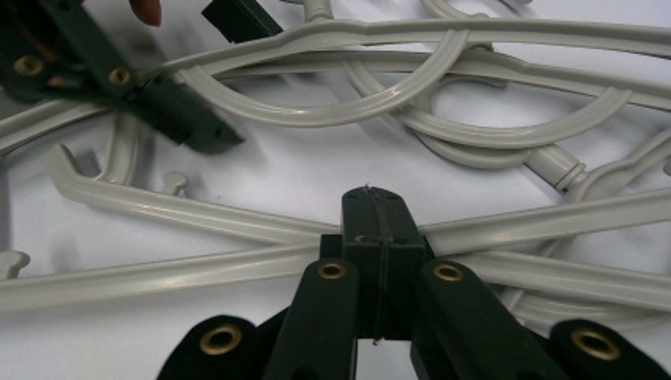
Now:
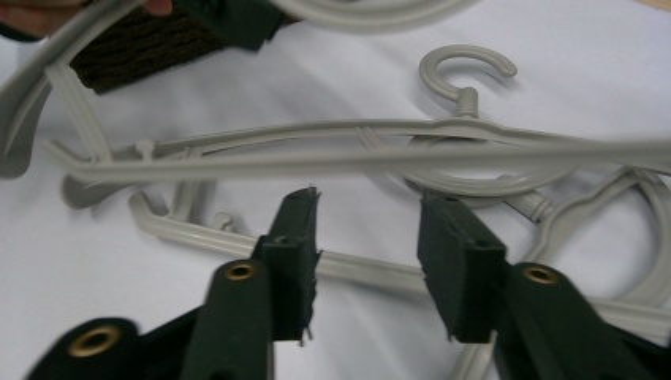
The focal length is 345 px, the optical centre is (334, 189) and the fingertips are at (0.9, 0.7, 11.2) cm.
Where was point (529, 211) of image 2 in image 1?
[554, 177]
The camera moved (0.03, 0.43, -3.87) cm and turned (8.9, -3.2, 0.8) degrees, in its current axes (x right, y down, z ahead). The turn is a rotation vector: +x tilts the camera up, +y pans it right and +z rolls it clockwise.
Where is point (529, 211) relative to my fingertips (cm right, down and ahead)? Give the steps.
Same point in image 1: (554, 177)
Lens distortion: small
Corrected for the turn = (554, 177) rotated by (-8.9, 3.2, -0.8) degrees = (584, 228)
Shift in x = 584 - 529 = 55 px
Pixels from centre = 584 - 334 = 250 px
Depth = (focal length × move right - pixels from centre × move ahead) / shift = (345 × 0.03 - 250 × (-3.87)) / 55 = (10.35 - (-967.5)) / 55 = 977.85 / 55 = 17.8 cm
Right of the camera = (x - centre x) × depth / focal length = (529 - 334) × 17.8 / 345 = 10.1 cm
Down from the camera = (y - centre y) × depth / focal length = (211 - 189) × 17.8 / 345 = 1.1 cm
Offset = (right, down, depth) - fingertips = (10.1, 1.1, 17.8) - (0.9, 0.7, 11.2) = (9.2, 0.4, 6.6) cm
Between the fingers? no
